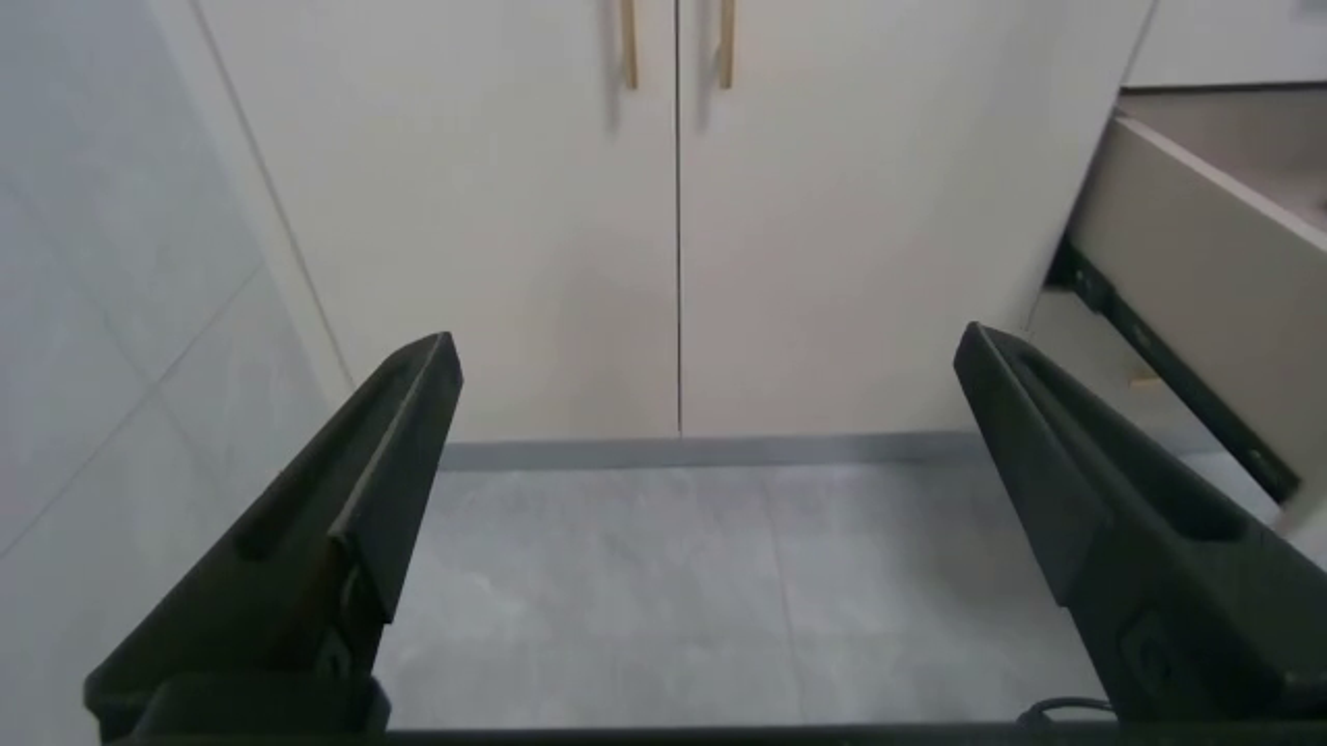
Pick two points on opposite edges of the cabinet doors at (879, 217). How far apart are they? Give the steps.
Real span ≈ 40.2 cm
Edges: (679, 217), (1066, 217)
Span in the image = 1066 - 679 = 387 px
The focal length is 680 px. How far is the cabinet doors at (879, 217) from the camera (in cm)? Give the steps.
Distance = focal length * real span / span in the image = 680 * 40.2 / 387 = 70.6 cm
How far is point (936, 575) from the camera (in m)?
0.873
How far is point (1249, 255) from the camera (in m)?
0.500
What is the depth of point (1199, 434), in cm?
93.0
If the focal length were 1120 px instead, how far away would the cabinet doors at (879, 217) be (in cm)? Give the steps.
Distance = focal length * real span / span in the image = 1120 * 40.2 / 387 = 116.3 cm
